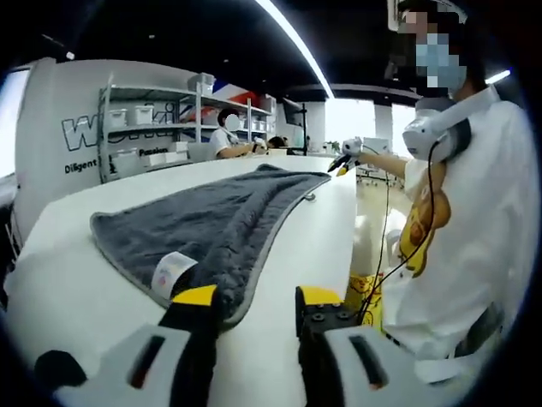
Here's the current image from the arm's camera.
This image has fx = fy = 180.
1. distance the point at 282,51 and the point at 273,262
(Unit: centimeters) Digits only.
383.3
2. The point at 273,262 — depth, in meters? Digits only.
0.195
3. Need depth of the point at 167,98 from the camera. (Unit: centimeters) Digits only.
215.1
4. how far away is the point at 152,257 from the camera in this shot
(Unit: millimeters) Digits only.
164
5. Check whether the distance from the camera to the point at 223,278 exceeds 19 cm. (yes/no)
No
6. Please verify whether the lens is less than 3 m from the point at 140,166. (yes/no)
Yes
